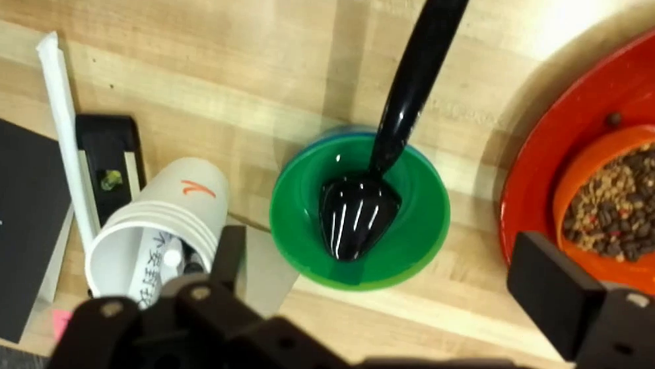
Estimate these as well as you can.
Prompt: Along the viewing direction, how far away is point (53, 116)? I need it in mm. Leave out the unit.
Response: 329

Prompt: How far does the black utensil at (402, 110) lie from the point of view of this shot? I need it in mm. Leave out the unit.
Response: 269

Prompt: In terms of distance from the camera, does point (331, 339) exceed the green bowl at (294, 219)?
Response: Yes.

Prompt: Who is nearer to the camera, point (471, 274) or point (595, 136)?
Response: point (595, 136)

